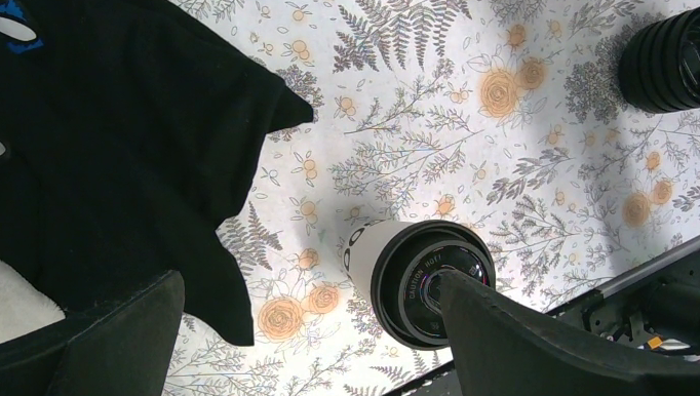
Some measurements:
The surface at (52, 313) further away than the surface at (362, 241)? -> no
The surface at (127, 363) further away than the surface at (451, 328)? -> no
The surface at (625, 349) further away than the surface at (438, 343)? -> no
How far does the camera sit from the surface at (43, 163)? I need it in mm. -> 252 millimetres
